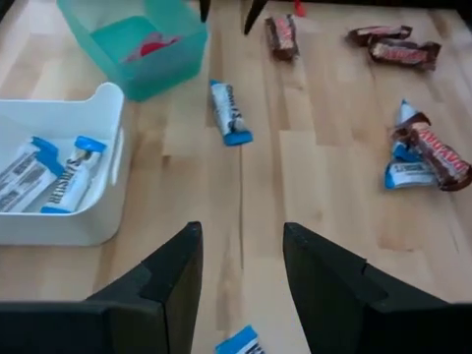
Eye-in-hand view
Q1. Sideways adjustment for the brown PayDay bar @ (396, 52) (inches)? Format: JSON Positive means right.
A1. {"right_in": 9.3}

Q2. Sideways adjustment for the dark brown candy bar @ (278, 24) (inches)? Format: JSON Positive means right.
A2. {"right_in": 3.2}

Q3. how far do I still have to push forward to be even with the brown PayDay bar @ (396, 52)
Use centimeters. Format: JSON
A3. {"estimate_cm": 37.1}

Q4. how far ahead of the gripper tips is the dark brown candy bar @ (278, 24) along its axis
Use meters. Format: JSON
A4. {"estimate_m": 0.411}

